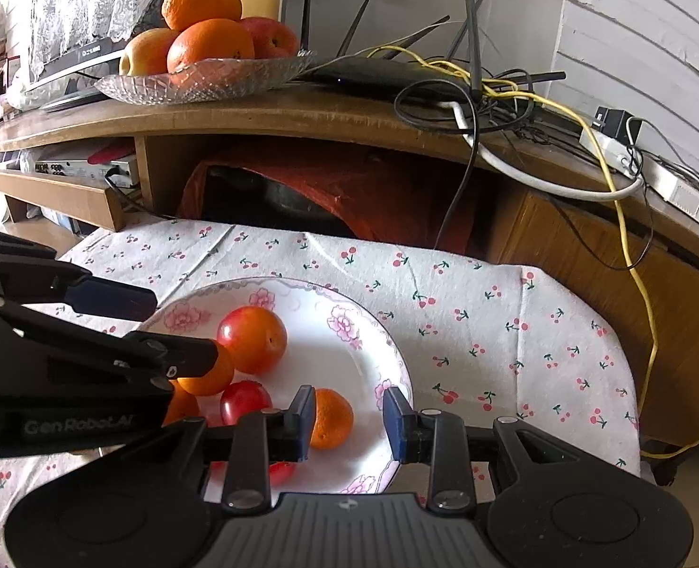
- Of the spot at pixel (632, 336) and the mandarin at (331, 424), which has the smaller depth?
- the mandarin at (331, 424)
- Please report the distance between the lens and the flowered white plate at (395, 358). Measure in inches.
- 7.8 inches
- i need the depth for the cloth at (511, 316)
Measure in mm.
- 260 millimetres
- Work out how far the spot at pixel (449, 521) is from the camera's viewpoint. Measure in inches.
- 1.9 inches
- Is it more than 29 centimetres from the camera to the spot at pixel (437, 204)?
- yes
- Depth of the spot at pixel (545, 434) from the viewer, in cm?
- 7.5 centimetres
